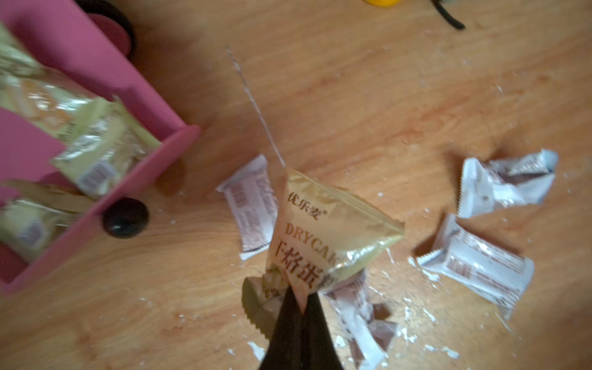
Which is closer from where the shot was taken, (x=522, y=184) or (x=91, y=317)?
(x=522, y=184)

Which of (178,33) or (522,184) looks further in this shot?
(178,33)

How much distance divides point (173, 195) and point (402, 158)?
23.6 cm

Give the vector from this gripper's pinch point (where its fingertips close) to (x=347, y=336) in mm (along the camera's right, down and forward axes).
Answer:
(45, 87, 98)

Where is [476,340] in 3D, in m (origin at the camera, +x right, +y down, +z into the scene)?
(0.165, 0.140, 0.191)

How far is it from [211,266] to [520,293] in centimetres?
27.6

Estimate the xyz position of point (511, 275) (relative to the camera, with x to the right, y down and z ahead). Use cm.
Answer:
(18.5, 7.8, 17.9)

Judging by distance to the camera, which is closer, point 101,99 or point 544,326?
point 101,99

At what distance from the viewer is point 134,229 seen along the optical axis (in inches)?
6.53

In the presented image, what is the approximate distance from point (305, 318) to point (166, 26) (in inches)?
11.87

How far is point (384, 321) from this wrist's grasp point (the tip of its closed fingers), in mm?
137

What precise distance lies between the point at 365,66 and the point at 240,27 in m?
0.144

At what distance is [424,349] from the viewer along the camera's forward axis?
0.191m

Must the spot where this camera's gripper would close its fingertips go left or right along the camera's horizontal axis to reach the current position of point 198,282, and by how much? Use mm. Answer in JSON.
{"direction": "left", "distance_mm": 98}

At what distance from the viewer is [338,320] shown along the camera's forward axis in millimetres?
194

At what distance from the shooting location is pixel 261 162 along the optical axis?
0.212 meters

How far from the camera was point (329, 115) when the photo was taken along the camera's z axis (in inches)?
8.54

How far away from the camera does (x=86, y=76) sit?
6.75 inches

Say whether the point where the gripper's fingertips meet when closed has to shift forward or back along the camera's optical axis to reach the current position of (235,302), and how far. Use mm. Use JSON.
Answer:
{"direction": "forward", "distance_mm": 104}

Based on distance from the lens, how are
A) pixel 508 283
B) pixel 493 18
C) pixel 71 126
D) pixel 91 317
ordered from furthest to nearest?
pixel 493 18
pixel 91 317
pixel 508 283
pixel 71 126

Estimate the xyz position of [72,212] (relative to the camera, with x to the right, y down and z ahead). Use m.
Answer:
(-0.176, 0.024, 0.161)

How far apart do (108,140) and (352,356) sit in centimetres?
27.2

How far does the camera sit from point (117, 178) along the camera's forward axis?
0.550 ft

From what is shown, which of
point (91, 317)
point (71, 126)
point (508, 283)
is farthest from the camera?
point (91, 317)

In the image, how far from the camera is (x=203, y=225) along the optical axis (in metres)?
0.208

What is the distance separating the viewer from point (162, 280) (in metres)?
0.204

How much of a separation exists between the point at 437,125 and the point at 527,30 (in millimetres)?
144
